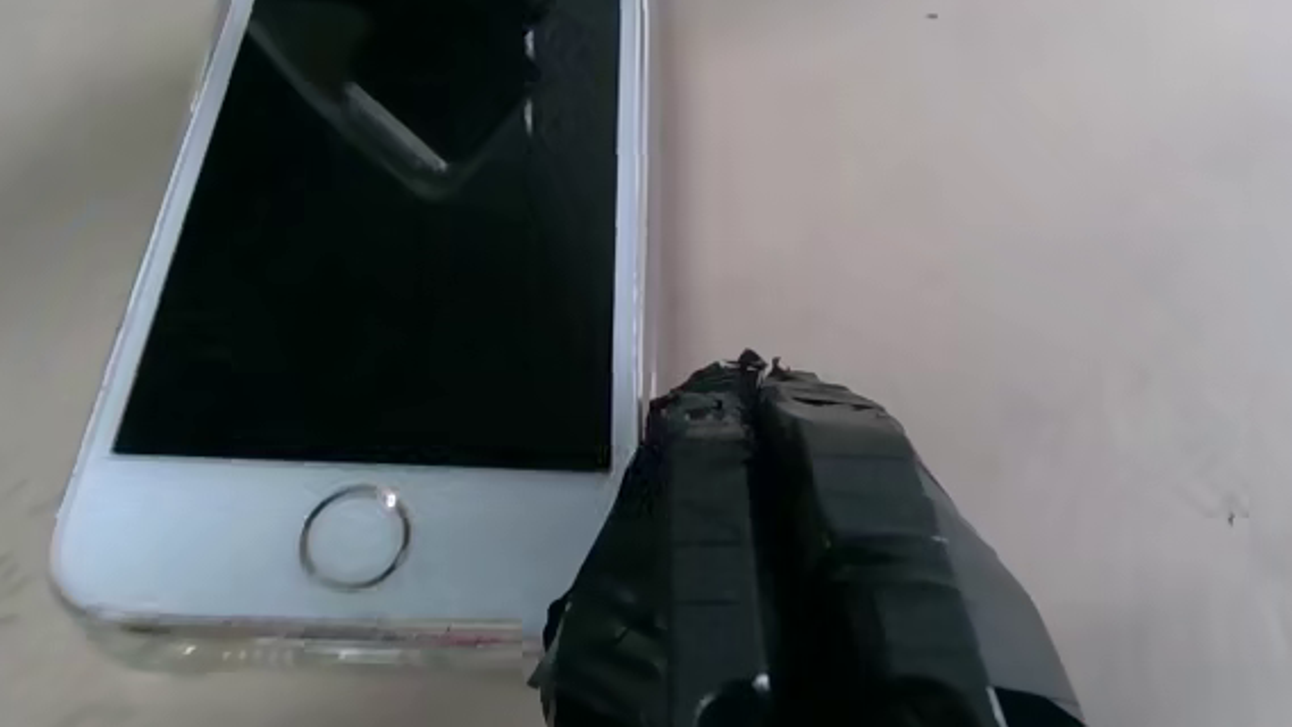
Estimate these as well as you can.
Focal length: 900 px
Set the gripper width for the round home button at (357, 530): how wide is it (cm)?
The round home button at (357, 530): about 1.1cm.

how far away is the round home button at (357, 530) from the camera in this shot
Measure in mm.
I'd estimate 95mm.

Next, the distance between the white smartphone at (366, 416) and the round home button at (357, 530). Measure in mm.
Straight line: 13mm.

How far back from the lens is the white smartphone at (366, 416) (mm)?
Roughly 100mm from the viewpoint.

